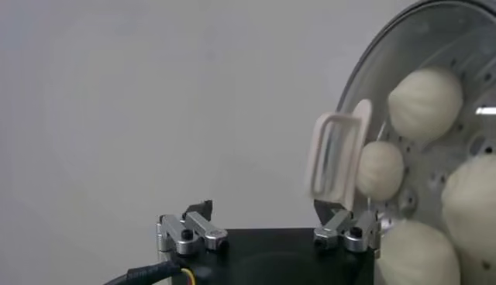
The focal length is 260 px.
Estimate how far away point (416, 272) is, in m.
0.220
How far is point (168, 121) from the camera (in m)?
0.579
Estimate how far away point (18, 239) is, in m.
0.604
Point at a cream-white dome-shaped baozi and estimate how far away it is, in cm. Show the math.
Location: (426, 97)
Edge pixels: (402, 80), (450, 127)
Apparent size = sqrt((450 - 402)^2 + (127 - 80)^2) = 67 px
Real size ≈ 6.6 cm
Depth = focal length * real size / apparent size = 260 * 6.6 / 67 = 25.6 cm
